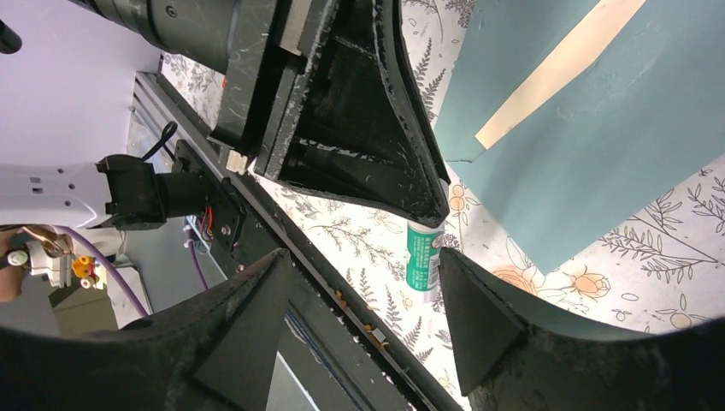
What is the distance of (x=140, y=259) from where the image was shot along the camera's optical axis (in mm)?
767

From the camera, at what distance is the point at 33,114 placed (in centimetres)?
60.2

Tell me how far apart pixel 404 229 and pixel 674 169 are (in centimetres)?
18.7

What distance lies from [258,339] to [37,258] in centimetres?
142.6

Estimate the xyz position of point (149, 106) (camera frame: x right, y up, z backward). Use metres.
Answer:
(-0.381, 0.181, -0.645)

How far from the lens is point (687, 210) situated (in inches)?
7.90

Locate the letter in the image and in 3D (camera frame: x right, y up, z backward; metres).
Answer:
(557,68), at (0.120, 0.089, -0.231)

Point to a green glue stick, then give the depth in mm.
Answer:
(419,259), 191 mm

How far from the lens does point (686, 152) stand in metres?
0.197

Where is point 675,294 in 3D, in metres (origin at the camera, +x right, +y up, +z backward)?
(0.177, -0.049, -0.208)

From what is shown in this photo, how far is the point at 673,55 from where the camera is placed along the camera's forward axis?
0.196 meters

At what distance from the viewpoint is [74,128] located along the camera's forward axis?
0.656 meters

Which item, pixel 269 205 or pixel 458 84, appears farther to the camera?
pixel 269 205

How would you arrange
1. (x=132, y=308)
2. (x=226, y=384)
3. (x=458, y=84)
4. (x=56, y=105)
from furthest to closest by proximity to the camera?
(x=132, y=308) > (x=56, y=105) > (x=458, y=84) > (x=226, y=384)

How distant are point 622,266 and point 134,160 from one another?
0.503 metres

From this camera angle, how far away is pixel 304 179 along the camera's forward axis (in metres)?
0.157

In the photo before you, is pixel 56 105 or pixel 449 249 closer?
pixel 449 249

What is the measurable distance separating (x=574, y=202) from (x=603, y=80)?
0.245 ft

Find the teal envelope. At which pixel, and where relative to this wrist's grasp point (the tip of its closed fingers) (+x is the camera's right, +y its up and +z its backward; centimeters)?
(598, 154), offset (14.2, 5.2, -7.3)

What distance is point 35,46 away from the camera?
1.810ft
